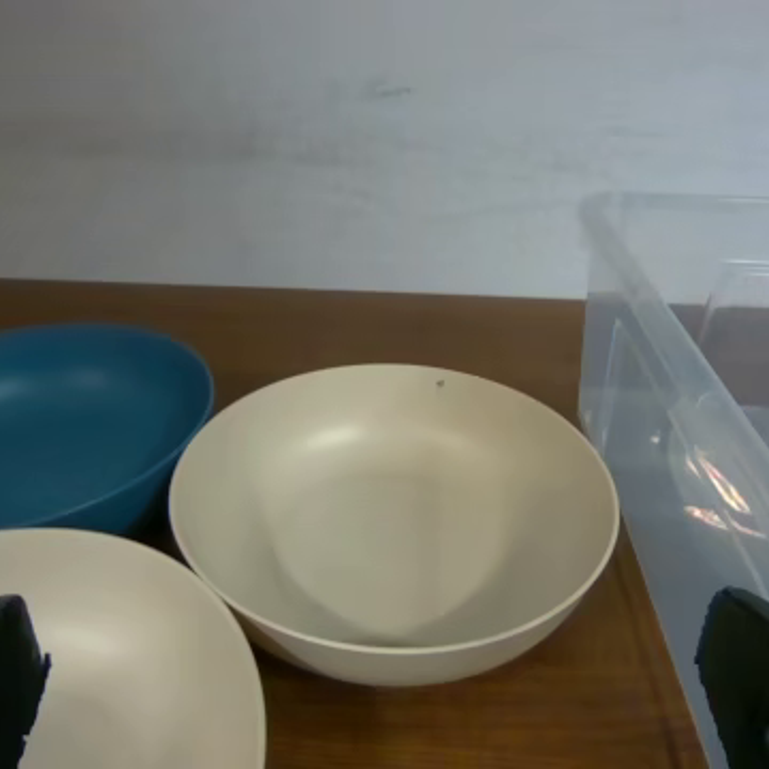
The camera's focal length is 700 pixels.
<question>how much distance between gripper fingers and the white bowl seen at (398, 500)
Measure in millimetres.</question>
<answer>279 mm.</answer>
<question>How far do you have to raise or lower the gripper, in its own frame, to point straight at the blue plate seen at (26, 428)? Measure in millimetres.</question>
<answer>Down: 139 mm.</answer>
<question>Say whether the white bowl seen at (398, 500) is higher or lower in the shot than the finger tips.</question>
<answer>Higher.</answer>
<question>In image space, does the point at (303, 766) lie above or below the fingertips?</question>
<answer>Below.</answer>
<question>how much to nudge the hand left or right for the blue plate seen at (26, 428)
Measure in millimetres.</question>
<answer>Left: 217 mm.</answer>
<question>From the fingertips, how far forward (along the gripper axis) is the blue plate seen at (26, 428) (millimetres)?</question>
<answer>300 mm.</answer>
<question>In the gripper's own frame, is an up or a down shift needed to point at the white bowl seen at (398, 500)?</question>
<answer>Down.</answer>
